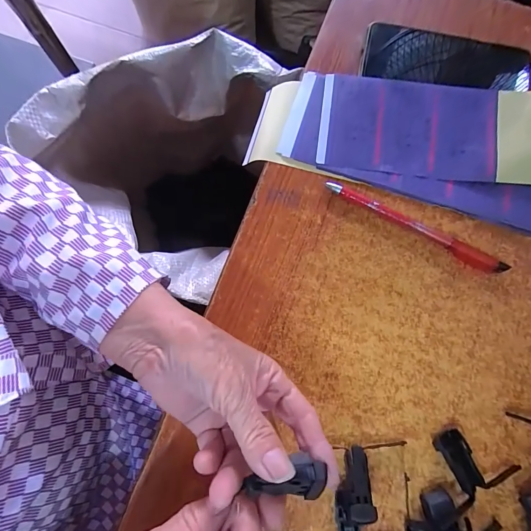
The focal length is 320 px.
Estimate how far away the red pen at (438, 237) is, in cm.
29.5
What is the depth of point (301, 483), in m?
0.184
